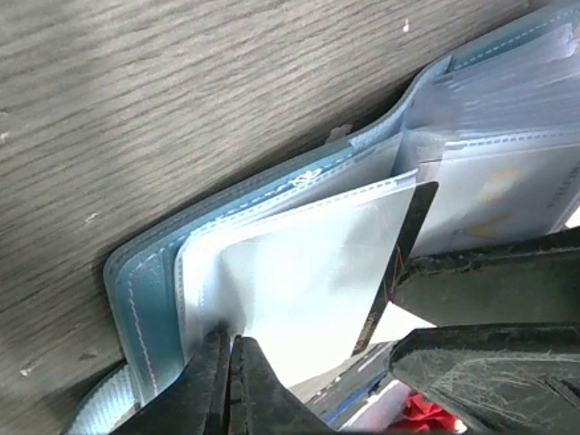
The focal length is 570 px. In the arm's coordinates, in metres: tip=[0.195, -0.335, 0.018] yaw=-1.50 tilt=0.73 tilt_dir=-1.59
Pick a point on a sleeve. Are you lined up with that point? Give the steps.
Sleeve: at (295, 265)
Spot straight below the gripper: (211, 324)
Gap right in the picture ≈ 0.018 m
Gap up in the picture ≈ 0.022 m
Picture right, in the arm's axes = (cos(yaw), sin(yaw)) = (cos(-1.50), sin(-1.50)) = (0.071, -0.997)
Picture up, in the arm's axes = (-sin(yaw), cos(yaw)) = (0.997, 0.071)
Move = gap right · picture right + gap up · picture up = 0.018 · (0.071, -0.997) + 0.022 · (0.997, 0.071) = (0.023, -0.016) m
Target = tip + move = (0.195, -0.335) + (0.023, -0.016) = (0.218, -0.351) m
Distance to move = √(0.023² + (-0.016)²) = 0.028 m
Lined up (within 0.02 m)? 0.028 ≥ 0.02, so no
